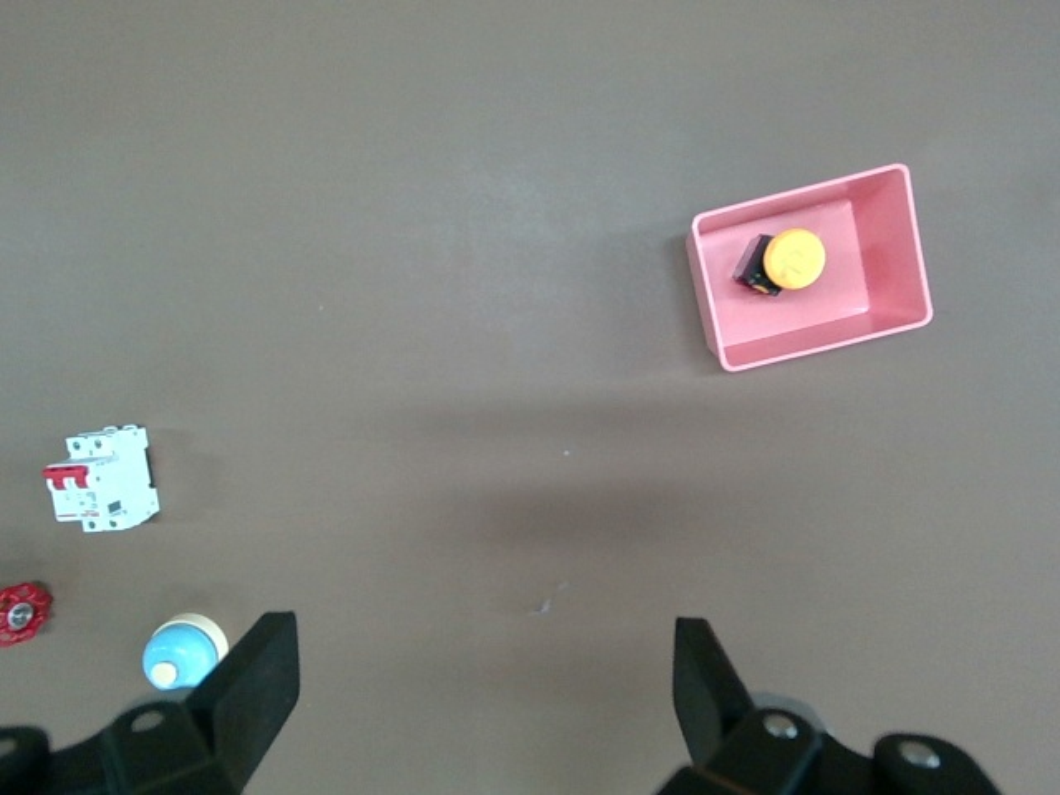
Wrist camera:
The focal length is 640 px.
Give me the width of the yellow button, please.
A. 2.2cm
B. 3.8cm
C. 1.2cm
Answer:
B.
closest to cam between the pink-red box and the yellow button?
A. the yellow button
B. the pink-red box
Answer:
A.
